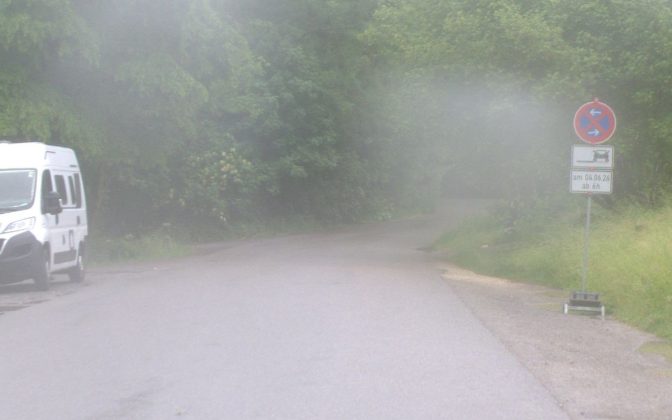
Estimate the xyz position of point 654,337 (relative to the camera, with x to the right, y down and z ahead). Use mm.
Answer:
(3608, 1439, 21040)

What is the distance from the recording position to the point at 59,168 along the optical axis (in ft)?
97.8

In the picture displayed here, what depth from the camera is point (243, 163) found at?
6372 centimetres

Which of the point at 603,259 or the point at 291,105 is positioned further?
the point at 291,105

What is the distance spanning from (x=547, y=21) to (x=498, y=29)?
17.5 ft

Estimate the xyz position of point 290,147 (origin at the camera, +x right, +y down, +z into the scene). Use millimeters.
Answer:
(-1632, -2250, 66440)

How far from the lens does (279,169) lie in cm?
6454

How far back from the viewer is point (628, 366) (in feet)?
54.3

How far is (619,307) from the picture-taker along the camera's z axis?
2579cm

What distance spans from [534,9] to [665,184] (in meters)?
6.17

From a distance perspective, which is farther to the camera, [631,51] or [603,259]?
[631,51]

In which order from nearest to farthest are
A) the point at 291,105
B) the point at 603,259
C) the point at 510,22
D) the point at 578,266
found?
the point at 603,259, the point at 578,266, the point at 510,22, the point at 291,105

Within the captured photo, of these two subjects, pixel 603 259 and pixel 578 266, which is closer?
pixel 603 259

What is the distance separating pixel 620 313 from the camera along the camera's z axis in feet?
83.6

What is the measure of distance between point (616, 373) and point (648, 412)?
10.1ft

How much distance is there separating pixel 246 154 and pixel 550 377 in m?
49.6

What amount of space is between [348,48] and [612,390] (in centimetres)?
5923

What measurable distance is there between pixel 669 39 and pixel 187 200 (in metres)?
29.3

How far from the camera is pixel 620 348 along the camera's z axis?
1885cm

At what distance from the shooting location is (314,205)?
69.1 meters

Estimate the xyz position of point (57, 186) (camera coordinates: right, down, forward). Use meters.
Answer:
(-4.47, -0.37, 29.52)

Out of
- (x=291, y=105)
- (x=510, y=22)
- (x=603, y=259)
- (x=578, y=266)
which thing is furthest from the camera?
(x=291, y=105)

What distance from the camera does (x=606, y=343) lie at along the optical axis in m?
19.6
